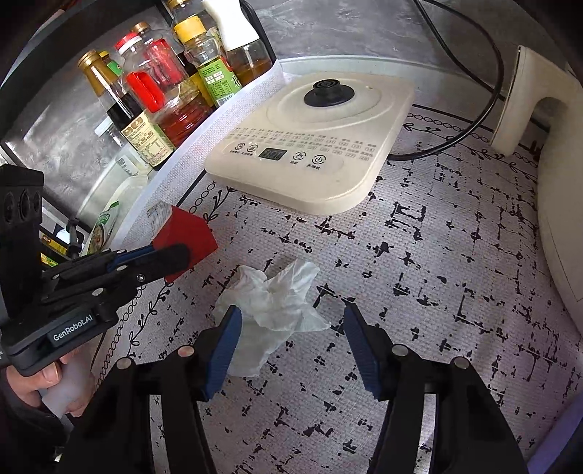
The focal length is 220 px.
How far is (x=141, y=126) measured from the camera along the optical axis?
23.1 cm

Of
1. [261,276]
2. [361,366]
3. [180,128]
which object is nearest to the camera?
[361,366]

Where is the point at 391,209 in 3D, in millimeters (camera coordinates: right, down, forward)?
(74, -30, 152)

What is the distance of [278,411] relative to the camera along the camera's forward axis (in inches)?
4.44

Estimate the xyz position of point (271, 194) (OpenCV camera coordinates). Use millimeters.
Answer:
(-15, -41, 161)

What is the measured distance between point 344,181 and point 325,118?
8.9cm

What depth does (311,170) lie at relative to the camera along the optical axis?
0.502 feet

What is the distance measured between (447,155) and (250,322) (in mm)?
215

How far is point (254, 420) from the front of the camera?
11.3 cm

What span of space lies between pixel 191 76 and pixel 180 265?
0.939 feet

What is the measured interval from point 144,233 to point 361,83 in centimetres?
30.9

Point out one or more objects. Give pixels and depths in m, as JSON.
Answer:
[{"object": "crumpled white tissue", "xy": [271, 303], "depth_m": 0.130}, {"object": "grey patterned mat", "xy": [437, 274], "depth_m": 0.121}]

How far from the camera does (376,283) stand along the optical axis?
133 mm

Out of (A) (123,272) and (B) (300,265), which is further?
(B) (300,265)

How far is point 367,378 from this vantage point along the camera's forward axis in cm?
7.0

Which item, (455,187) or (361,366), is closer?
(361,366)

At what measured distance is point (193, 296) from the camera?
17.1 centimetres

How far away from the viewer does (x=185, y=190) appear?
9.48 inches
